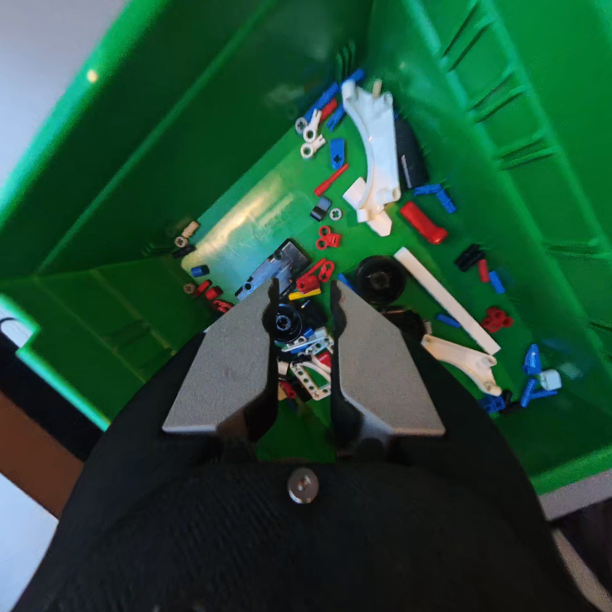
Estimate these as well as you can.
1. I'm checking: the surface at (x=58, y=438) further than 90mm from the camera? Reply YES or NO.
YES
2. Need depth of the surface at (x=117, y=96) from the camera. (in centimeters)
7.8cm
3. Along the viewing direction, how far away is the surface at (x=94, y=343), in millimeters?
123mm
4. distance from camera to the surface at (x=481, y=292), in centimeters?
17.8cm
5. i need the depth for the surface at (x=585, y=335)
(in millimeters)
137mm
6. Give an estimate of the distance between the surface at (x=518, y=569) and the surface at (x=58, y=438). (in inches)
11.4in
